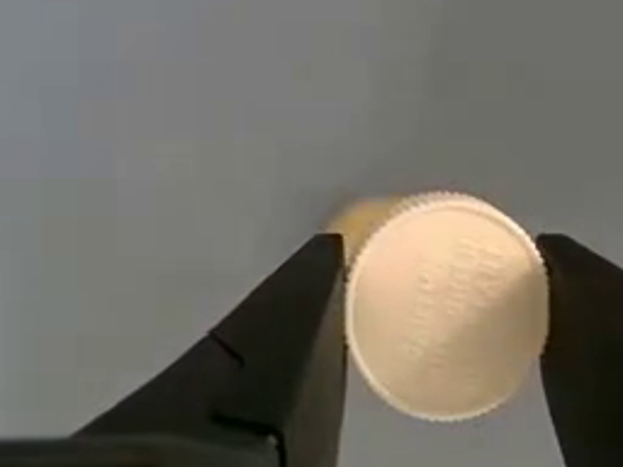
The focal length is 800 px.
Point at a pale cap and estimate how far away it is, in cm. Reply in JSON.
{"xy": [446, 307], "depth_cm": 9.3}
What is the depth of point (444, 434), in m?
0.152
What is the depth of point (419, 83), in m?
0.152
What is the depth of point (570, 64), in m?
0.153
